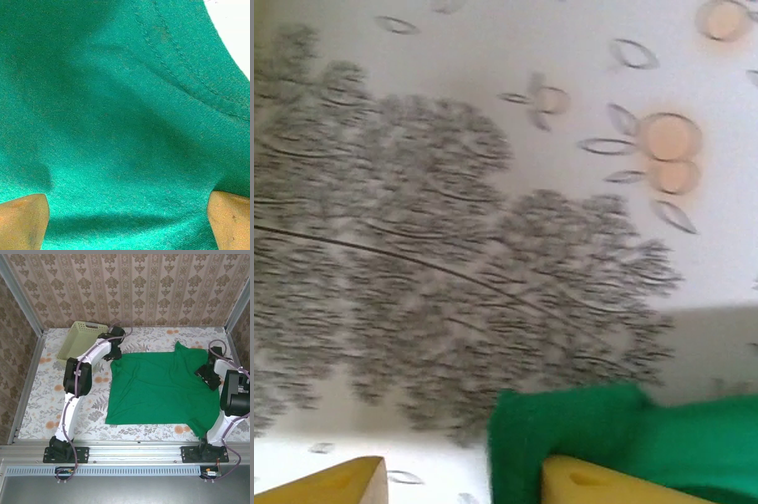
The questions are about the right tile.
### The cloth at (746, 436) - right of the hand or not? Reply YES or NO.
YES

